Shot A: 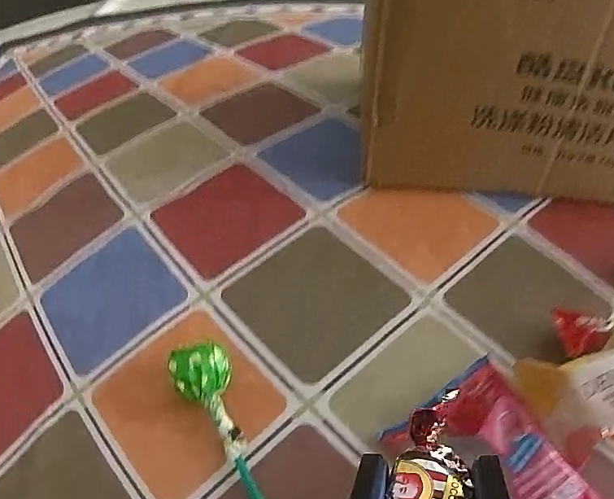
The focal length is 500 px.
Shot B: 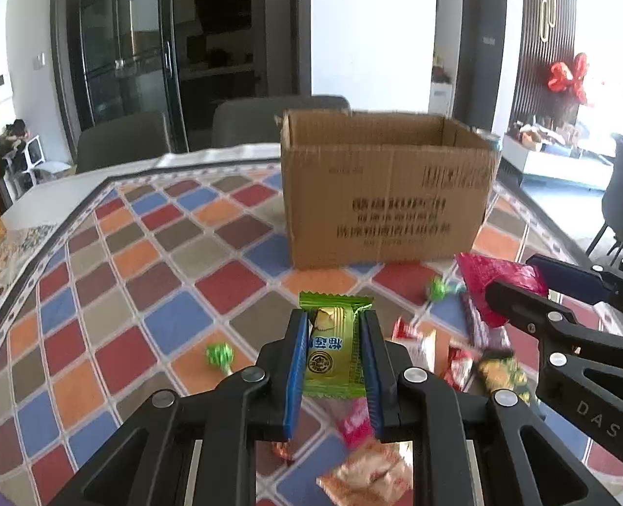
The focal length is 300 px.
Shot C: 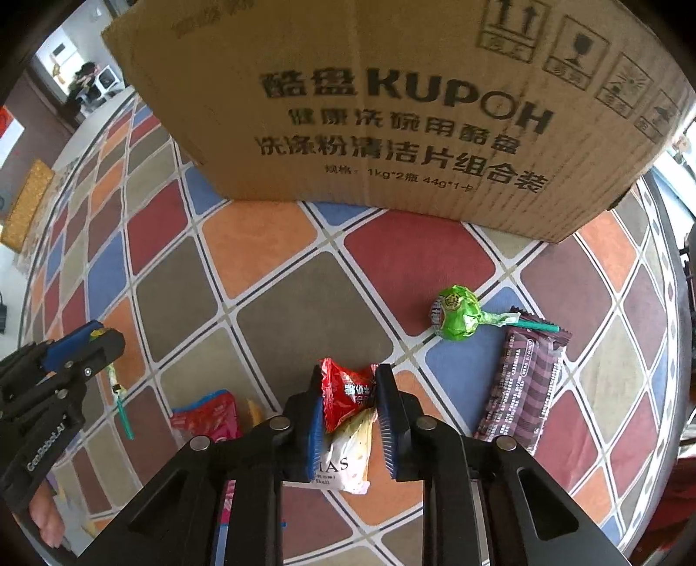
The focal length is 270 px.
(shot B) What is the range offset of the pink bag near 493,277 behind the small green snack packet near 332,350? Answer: 27 millimeters.
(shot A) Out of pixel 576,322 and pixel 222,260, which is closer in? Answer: Pixel 576,322.
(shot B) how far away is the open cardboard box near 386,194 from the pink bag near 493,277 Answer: 166 millimeters.
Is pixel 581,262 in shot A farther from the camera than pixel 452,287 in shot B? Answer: No.
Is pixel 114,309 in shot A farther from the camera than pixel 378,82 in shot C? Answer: Yes.
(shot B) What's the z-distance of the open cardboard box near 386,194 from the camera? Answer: 288 millimeters.
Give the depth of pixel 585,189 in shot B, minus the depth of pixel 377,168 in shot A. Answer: 1710 millimeters.
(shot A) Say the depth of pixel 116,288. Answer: 242 millimeters.
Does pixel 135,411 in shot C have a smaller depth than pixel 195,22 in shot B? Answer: Yes.
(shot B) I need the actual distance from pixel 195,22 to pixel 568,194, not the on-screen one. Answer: 4352 millimeters.
